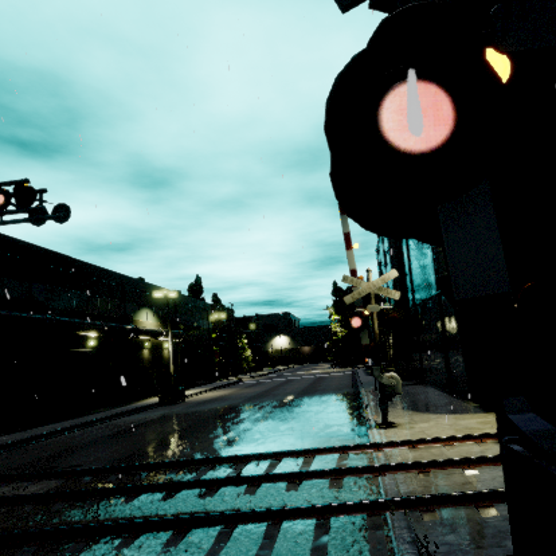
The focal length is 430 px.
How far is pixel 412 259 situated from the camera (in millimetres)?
27953

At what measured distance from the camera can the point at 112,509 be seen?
8.73 meters

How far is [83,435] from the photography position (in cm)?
2106

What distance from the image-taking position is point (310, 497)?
776cm

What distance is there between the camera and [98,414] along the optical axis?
28.8m

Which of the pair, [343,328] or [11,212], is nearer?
[11,212]

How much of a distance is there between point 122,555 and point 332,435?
905cm

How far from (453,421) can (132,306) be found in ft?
108

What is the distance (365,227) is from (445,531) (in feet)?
17.0

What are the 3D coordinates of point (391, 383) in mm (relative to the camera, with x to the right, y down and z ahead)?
(3622, 3330, 13057)

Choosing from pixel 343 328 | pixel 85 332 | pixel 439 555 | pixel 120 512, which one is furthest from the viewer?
pixel 343 328

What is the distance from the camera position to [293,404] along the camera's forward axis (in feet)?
80.7

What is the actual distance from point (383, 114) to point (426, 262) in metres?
23.2

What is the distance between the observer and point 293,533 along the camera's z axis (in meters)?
6.10

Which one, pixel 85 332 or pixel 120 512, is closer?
pixel 120 512

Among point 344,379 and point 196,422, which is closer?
point 196,422

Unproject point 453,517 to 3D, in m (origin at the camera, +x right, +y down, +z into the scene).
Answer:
(2.56, 3.49, 5.77)

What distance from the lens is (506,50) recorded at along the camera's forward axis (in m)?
1.87

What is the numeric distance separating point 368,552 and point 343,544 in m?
0.46

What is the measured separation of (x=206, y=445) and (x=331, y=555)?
1054 cm

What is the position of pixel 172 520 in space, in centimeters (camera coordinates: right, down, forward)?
(-167, 390, 681)

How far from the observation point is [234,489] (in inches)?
345

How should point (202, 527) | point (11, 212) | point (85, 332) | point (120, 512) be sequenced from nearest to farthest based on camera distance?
point (202, 527) < point (120, 512) < point (11, 212) < point (85, 332)
